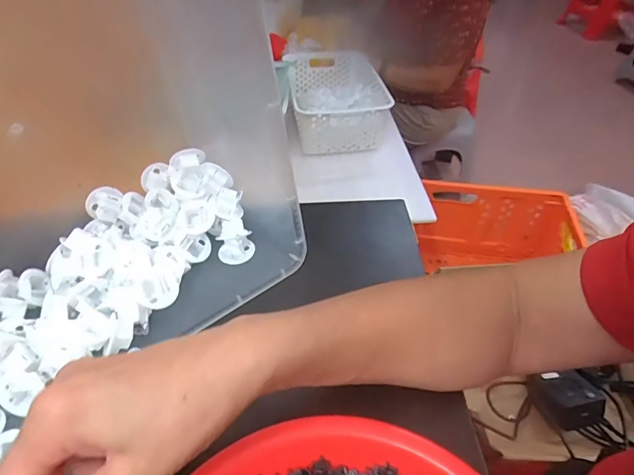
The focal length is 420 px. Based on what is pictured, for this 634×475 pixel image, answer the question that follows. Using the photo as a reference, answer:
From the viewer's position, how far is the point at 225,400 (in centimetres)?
19.6

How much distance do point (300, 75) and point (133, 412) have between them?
3.508 ft

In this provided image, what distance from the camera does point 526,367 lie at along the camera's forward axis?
0.295 metres

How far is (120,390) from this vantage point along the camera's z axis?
7.43 inches

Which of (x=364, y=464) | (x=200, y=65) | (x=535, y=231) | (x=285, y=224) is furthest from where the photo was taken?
(x=535, y=231)

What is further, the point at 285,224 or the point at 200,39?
the point at 285,224

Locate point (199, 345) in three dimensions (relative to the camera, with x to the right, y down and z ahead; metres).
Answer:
(-0.059, 0.054, 0.211)

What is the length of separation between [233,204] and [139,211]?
0.093m

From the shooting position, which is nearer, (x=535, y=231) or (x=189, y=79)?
(x=189, y=79)

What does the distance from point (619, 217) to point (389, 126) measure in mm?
758

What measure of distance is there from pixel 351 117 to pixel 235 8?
1.988ft

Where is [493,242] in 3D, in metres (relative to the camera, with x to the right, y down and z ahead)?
(0.573, 0.016, 1.359)

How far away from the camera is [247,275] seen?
371mm

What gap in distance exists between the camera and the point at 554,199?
1.178 m

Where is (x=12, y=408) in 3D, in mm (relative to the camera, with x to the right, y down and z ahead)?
(-202, 113, 280)

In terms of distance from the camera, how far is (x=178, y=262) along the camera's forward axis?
1.186 feet

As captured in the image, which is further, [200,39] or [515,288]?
[200,39]

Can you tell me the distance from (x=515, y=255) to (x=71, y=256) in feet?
4.401

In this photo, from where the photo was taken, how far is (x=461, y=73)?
157.0cm

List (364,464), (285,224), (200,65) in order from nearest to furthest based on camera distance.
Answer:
(364,464) → (200,65) → (285,224)

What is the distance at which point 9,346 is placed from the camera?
0.301 metres

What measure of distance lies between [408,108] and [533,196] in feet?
1.476

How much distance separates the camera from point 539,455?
0.572 meters
